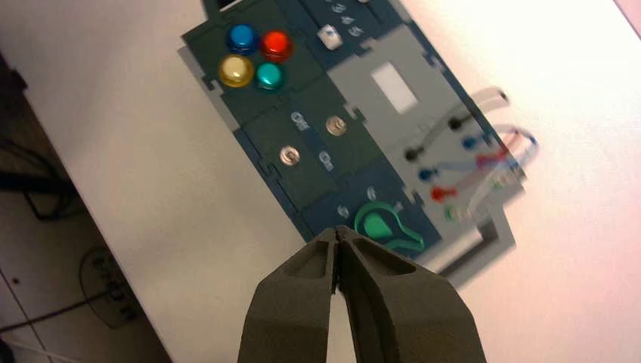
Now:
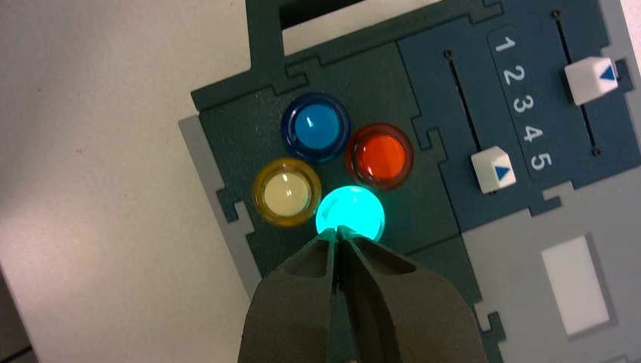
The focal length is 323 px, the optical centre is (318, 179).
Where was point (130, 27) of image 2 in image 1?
[139, 40]
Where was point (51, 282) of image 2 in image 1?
[113, 197]
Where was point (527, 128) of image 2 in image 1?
[342, 17]
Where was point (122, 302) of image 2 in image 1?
[160, 200]
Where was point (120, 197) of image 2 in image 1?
[148, 135]
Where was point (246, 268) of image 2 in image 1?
[223, 112]
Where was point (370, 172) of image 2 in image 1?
[272, 50]
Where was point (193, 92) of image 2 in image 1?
[181, 36]
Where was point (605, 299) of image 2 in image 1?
[410, 90]
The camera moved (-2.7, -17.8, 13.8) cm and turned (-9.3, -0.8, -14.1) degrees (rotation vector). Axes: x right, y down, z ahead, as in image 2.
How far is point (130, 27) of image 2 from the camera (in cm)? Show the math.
In image 1: (139, 40)
Lens distortion: small
Corrected for the turn = (139, 40) rotated by (9.3, 0.8, 14.1) degrees = (177, -70)
Parallax in y = -70 − 27 = -97 px
Pixels from centre = -70 − 179 = -249 px
Depth = (focal length × move down − pixels from centre × move ahead) ÷ parallax = (323 × (-17.8) − (-249) × 13.8) ÷ (-97) = (-5749.4 − (-3436.2)) ÷ (-97) = -2313.2 ÷ (-97) = 23.8 cm
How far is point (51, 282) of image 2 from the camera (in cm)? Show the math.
In image 1: (113, 197)
Lens distortion: small
Corrected for the turn = (113, 197) rotated by (9.3, 0.8, 14.1) degrees = (124, 94)
Parallax in y = 94 − 282 = -188 px
Pixels from centre = 94 − 179 = -85 px
Depth = (focal length × move down − pixels from centre × move ahead) ÷ parallax = (323 × (-17.8) − (-85) × 13.8) ÷ (-188) = (-5749.4 − (-1173)) ÷ (-188) = -4576.4 ÷ (-188) = 24.3 cm
